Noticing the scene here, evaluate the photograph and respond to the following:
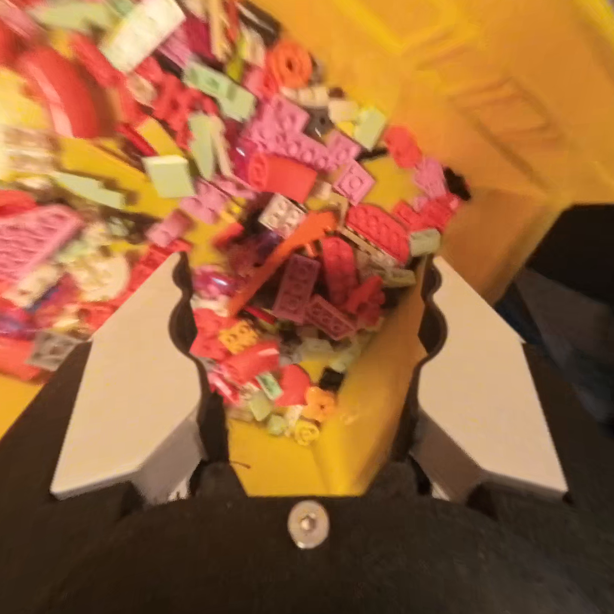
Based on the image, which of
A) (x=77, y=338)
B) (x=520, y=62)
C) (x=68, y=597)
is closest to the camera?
(x=68, y=597)

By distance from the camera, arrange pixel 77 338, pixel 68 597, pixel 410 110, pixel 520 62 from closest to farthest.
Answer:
pixel 68 597 < pixel 520 62 < pixel 410 110 < pixel 77 338

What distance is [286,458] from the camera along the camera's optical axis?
0.206 meters

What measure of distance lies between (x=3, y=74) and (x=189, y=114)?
6.4 cm

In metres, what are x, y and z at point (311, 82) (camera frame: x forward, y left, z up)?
(0.144, -0.002, 0.098)

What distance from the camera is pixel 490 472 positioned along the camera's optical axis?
0.062 meters

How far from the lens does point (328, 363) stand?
0.214 meters

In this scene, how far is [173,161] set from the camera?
0.139 m

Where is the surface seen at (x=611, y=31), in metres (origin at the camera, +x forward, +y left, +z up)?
(0.072, -0.068, 0.061)

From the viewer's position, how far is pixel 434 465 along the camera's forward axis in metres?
0.072

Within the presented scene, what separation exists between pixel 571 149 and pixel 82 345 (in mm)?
163

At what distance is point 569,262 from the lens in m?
0.342

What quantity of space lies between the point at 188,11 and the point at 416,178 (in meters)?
0.121

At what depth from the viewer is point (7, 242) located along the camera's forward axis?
13.8 cm

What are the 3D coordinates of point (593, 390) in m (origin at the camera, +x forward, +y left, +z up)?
(1.406, -1.165, -0.331)

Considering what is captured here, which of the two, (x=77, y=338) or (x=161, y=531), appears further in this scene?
(x=77, y=338)

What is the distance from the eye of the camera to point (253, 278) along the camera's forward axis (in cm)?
16.3

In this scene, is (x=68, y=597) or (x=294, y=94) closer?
(x=68, y=597)

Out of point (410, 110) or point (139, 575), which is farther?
point (410, 110)

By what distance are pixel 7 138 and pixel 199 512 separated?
152 millimetres

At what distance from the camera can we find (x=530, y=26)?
79 millimetres

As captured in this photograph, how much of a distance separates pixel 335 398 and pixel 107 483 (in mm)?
167

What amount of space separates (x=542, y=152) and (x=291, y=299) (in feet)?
0.399
